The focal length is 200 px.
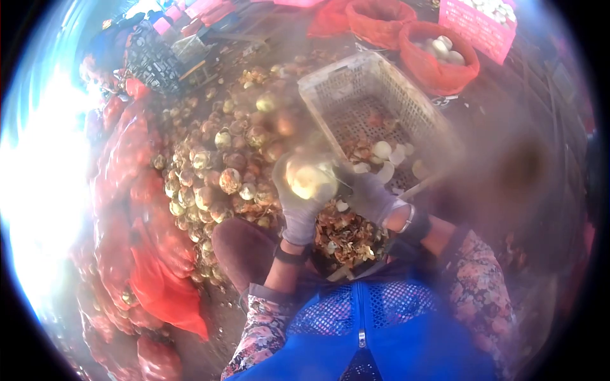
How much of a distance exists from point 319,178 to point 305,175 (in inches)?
0.87

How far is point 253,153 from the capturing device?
776mm

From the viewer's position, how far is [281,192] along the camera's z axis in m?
0.333

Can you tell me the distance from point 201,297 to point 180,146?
2.469 ft

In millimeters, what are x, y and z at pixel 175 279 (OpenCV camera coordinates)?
(-643, 506, 727)

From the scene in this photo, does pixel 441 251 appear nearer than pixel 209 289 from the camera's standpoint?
Yes

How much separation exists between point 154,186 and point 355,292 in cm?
104.8

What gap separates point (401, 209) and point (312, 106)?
430 millimetres

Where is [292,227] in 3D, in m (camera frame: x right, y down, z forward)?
(-0.019, 0.084, 0.328)

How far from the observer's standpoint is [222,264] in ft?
1.264

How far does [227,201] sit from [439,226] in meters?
0.678

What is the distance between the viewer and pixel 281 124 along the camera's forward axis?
0.775 metres

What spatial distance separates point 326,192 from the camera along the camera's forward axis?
12.09 inches

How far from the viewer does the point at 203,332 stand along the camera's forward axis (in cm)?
71.0

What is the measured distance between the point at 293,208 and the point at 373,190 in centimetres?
13.6

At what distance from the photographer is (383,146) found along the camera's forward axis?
0.705 meters

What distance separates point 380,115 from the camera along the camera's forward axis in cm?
79.7

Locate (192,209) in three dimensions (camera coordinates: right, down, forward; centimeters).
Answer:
(-47.8, 13.3, 74.0)

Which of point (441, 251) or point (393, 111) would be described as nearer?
point (441, 251)

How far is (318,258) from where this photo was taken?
0.711 meters
